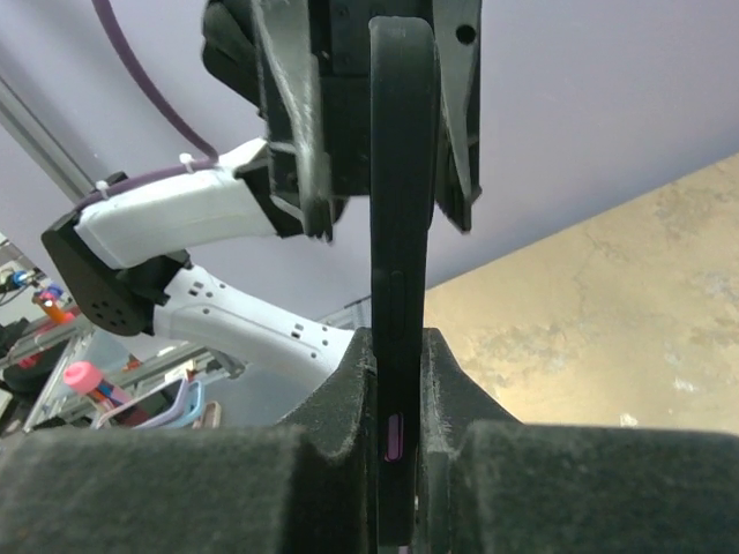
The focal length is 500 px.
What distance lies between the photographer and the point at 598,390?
0.527m

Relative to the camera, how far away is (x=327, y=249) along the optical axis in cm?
76.8

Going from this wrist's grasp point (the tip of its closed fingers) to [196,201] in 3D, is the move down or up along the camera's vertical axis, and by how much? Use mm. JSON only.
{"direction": "up", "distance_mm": 73}

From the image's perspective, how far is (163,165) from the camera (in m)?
0.668

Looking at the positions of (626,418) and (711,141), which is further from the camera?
(711,141)

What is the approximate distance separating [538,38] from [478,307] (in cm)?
36.1

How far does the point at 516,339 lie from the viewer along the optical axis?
2.072ft

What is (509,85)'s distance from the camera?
65.3cm

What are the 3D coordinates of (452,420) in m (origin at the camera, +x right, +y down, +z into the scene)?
(0.013, 0.023, 0.078)

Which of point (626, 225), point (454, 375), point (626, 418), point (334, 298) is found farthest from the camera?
point (334, 298)

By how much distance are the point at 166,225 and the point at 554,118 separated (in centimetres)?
53.2

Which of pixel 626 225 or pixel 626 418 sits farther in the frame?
pixel 626 225

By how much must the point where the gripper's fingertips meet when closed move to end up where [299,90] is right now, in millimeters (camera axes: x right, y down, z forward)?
(-33, -82, 26)

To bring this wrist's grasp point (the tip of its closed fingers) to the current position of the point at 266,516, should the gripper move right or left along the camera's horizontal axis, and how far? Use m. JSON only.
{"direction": "left", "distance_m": 0.016}

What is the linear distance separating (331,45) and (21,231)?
0.718 m

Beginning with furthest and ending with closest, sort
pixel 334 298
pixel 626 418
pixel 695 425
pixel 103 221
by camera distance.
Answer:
pixel 334 298 → pixel 626 418 → pixel 695 425 → pixel 103 221

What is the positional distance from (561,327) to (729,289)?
192 mm

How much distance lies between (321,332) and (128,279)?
17.9 centimetres

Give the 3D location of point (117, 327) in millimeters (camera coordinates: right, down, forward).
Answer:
(-237, 48, 487)

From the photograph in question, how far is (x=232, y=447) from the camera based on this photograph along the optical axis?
0.035 metres

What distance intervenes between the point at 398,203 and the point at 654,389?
0.511m

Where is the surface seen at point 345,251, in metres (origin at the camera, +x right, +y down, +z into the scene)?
(-0.035, -0.039, 0.771)

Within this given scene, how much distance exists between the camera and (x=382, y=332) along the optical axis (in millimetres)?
111

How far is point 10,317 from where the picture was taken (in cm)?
145.7

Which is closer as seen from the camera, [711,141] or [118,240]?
[118,240]

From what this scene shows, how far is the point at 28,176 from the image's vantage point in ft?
2.283

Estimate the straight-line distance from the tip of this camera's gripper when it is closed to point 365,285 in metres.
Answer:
0.665
